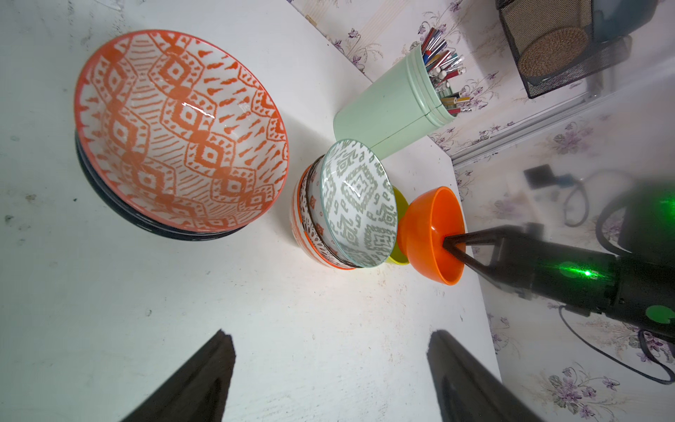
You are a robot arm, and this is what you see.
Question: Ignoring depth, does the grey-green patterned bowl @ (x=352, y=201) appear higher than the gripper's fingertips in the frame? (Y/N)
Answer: Y.

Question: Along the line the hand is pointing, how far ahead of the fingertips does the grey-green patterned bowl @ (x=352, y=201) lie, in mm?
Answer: Something like 180 mm.

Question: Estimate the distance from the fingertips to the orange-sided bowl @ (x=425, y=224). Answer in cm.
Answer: The orange-sided bowl @ (x=425, y=224) is 20.5 cm away.

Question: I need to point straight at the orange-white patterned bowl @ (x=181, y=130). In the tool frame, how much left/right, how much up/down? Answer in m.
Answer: Move 0.115 m left and 0.056 m up.

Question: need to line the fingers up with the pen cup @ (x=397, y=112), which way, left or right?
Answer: Should be right.

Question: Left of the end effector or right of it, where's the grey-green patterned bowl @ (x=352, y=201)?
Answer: The grey-green patterned bowl @ (x=352, y=201)? right.

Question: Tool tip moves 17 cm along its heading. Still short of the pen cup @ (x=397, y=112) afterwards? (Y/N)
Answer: Y.

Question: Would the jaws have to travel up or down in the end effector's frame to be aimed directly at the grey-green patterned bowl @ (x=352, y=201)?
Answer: Move the gripper down.

